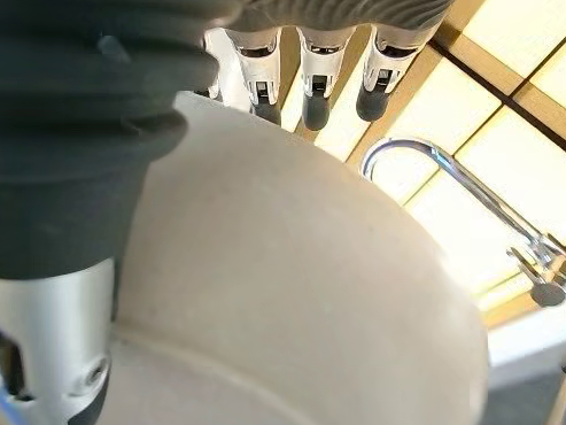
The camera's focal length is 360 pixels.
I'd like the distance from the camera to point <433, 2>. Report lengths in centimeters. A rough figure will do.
approx. 9 cm
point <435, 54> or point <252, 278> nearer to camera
point <252, 278>
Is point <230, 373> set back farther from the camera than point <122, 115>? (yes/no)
yes
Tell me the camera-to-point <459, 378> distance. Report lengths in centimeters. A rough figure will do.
approx. 10 cm
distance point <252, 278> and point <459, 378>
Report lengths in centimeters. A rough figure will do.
approx. 7 cm
